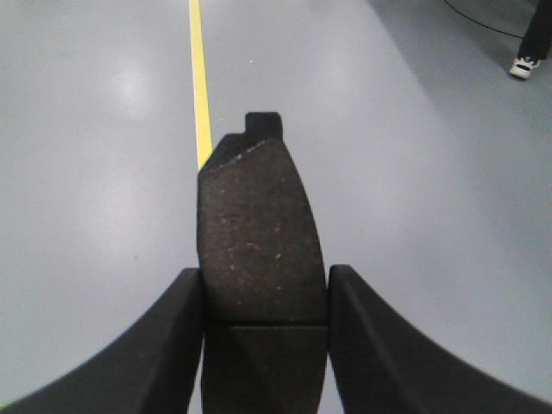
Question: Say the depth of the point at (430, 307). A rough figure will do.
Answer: Looks like 118 cm.

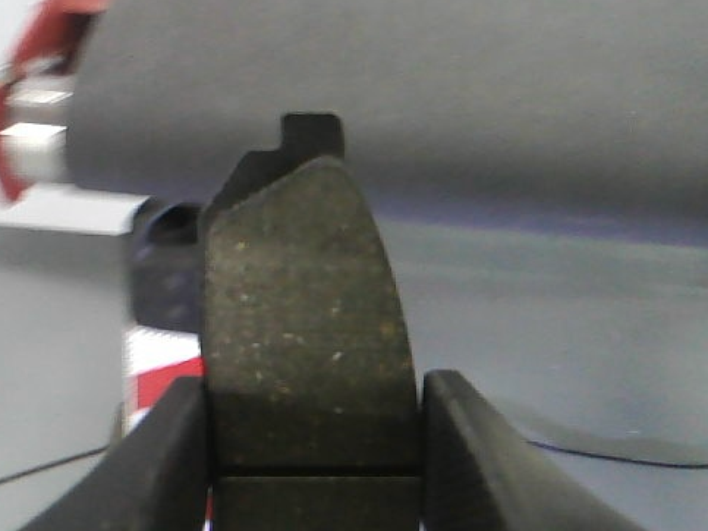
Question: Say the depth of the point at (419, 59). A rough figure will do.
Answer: Looks like 56 cm.

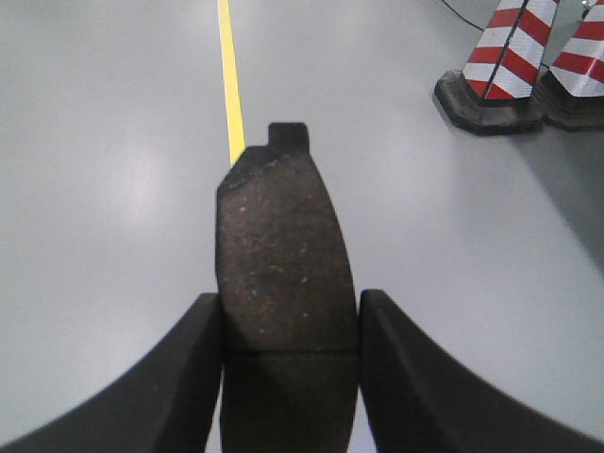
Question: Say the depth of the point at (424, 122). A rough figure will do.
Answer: Looks like 181 cm.

